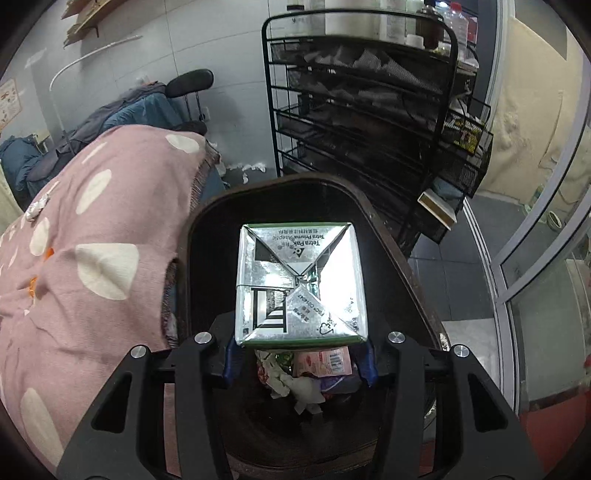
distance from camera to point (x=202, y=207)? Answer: It's roughly 24.7 centimetres from the lens.
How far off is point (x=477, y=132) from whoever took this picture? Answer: The camera is 30.1 centimetres from point (x=477, y=132).
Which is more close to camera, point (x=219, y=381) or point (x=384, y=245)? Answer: Point (x=219, y=381), it seems.
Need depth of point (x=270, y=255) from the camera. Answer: Around 7.8 centimetres.
